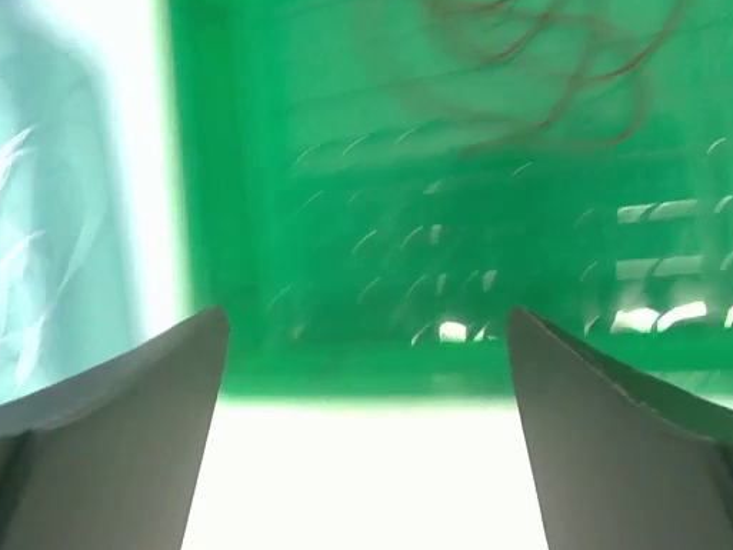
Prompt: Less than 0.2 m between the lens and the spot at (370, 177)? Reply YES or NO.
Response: NO.

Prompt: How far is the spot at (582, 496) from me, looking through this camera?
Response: 0.102 m.

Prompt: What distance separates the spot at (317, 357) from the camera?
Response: 0.295 m.

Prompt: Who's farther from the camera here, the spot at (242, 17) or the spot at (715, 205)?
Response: The spot at (242, 17).

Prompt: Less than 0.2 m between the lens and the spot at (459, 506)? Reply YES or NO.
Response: NO.

